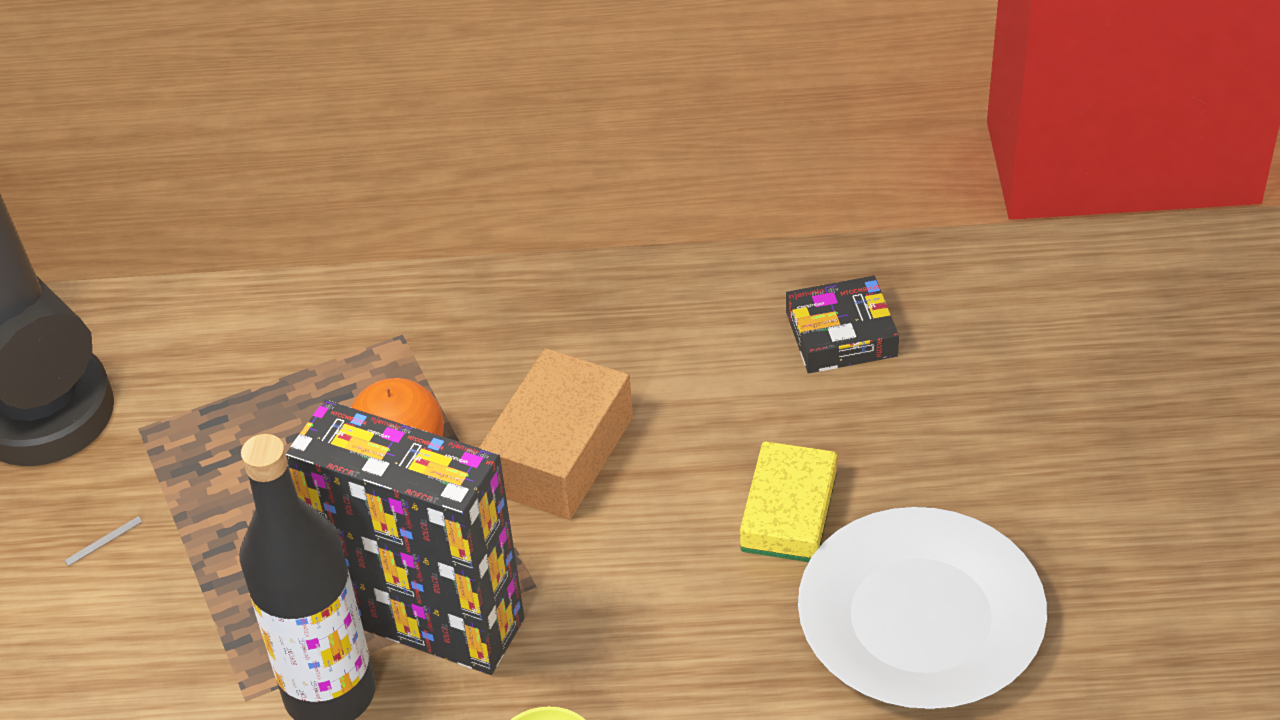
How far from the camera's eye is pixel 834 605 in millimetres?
1752

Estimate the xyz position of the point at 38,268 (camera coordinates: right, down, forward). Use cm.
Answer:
(-95.0, -14.5, 337.4)

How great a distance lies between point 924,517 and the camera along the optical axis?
1.800 metres

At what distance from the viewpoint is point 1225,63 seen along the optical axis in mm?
3118

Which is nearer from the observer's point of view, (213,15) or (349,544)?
(349,544)

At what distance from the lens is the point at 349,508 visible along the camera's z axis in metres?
1.639

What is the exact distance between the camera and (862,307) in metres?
1.951

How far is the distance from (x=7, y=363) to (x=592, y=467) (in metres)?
0.505

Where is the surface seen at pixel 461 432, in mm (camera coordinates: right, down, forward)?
(-160, 65, 1912)

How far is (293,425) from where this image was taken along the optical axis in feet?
6.322

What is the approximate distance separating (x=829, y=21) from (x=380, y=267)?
1803 mm

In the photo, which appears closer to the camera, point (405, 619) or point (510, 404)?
point (405, 619)

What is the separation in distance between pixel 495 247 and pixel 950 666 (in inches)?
69.35

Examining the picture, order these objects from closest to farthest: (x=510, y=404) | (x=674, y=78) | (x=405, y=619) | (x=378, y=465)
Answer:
1. (x=378, y=465)
2. (x=405, y=619)
3. (x=510, y=404)
4. (x=674, y=78)

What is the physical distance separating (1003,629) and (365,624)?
521mm

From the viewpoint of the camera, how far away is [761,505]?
5.903 ft

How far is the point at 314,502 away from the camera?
165.5cm
